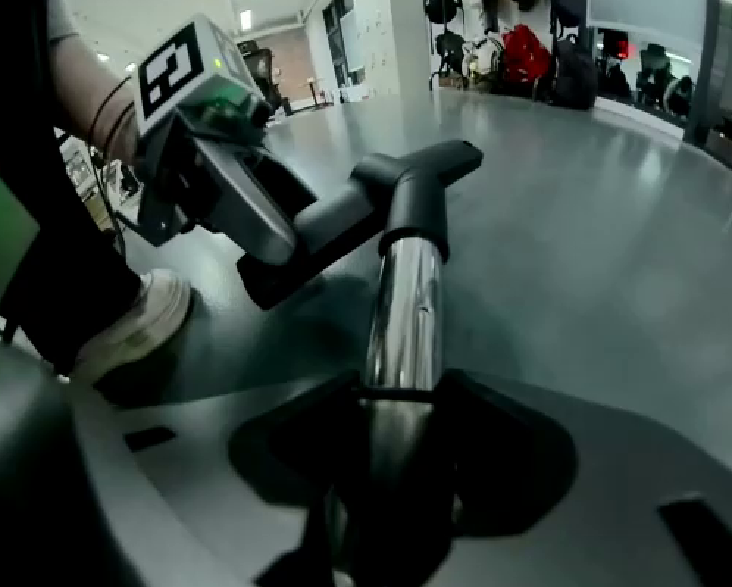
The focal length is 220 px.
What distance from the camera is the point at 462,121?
55.3 cm

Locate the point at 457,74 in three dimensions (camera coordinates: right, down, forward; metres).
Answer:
(0.683, -1.745, 1.155)

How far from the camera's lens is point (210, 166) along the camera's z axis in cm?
10.6

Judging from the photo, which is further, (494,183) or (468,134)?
(468,134)

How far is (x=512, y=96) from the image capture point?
934 mm

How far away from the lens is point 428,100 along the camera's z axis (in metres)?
0.965

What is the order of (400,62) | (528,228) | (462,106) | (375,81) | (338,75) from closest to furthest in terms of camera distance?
1. (528,228)
2. (462,106)
3. (400,62)
4. (375,81)
5. (338,75)

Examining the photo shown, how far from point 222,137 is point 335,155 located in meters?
0.439

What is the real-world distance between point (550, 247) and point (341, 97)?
6064mm

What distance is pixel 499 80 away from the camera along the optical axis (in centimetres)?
91.7

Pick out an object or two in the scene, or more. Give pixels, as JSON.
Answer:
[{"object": "black collar", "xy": [416, 233]}, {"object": "chrome wand", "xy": [409, 308]}]

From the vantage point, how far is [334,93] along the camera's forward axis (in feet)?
14.019

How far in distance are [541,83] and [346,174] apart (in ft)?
4.794

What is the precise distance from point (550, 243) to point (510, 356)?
5.67 inches

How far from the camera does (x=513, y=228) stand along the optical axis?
210 mm

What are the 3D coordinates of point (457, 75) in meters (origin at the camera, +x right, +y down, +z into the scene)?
(0.686, -1.737, 1.164)

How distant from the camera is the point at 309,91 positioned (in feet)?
14.939

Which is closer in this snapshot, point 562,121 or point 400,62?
point 562,121
